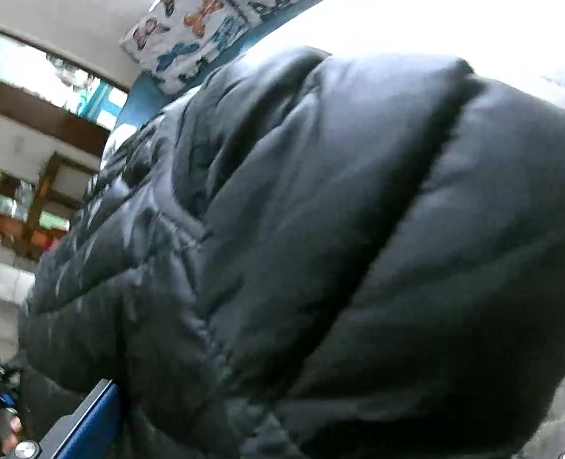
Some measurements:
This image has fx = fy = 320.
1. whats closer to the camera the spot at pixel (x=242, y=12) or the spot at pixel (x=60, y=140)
In this photo, of the spot at pixel (x=242, y=12) and the spot at pixel (x=60, y=140), the one closer to the camera is the spot at pixel (x=242, y=12).
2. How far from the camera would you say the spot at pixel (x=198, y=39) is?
Relative to the camera, the spot at pixel (x=198, y=39) sits at a depth of 1.44 m.
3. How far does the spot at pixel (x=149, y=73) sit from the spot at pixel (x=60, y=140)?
Between the spot at pixel (x=60, y=140) and the spot at pixel (x=149, y=73), the distance is 1.31 m.
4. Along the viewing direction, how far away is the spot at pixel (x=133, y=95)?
The spot at pixel (x=133, y=95) is at a depth of 1.57 m.
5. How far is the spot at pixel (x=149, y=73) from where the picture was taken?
Measured from the camera, the spot at pixel (x=149, y=73) is 1.64 m away.
